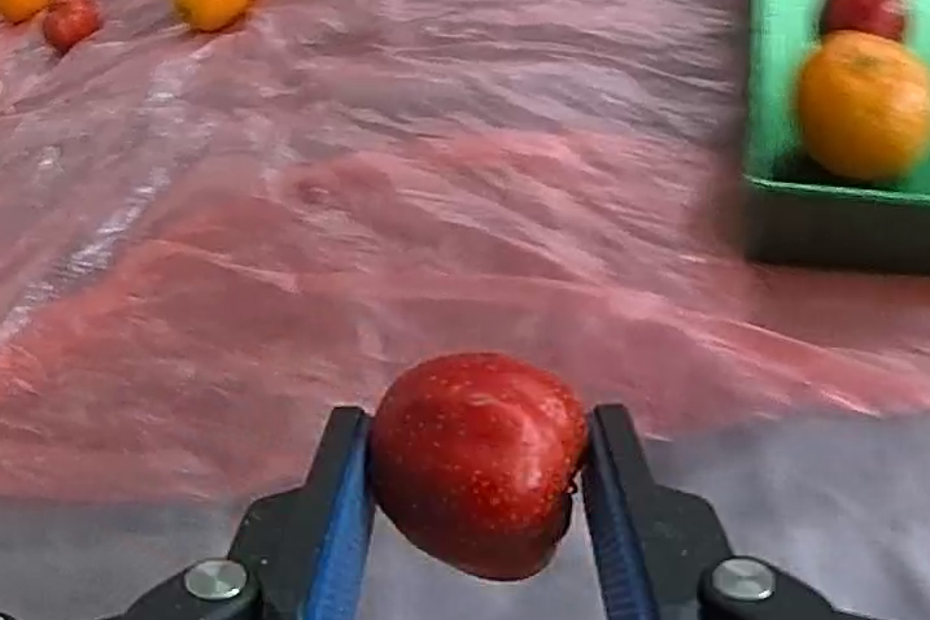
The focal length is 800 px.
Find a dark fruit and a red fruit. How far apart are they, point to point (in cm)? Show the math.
Dark fruit: at (70, 21), depth ≈ 37.1 cm
Red fruit: at (474, 437), depth ≈ 10.1 cm
Offset in the image plane ≈ 24.9 cm
Depth offset = 37.1 - 10.1 = 27.0 cm
Total distance = sqrt(offset in the image plane^2 + depth offset^2) = sqrt(24.9^2 + 27.0^2) = 36.7 cm
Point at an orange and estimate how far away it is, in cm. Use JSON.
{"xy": [863, 92], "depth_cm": 19.9}
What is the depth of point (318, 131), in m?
0.270
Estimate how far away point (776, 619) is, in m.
0.069
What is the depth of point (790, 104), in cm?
21.9
